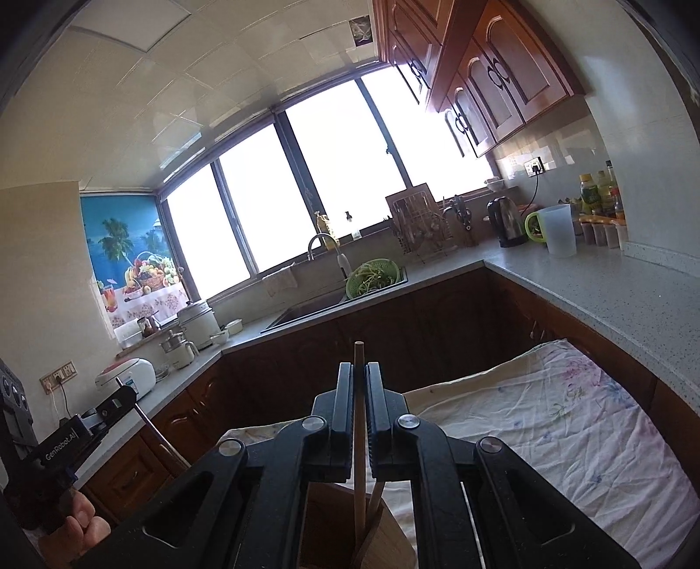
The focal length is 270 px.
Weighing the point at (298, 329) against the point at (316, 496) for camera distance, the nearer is the point at (316, 496).
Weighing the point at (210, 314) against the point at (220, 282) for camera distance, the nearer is the point at (210, 314).
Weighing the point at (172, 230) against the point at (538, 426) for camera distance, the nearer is the point at (538, 426).
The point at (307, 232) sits 6.3ft from the camera.
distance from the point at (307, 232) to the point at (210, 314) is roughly 3.0ft
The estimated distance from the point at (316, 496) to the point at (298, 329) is 3.7ft.
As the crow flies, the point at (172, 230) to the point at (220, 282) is 2.4ft.
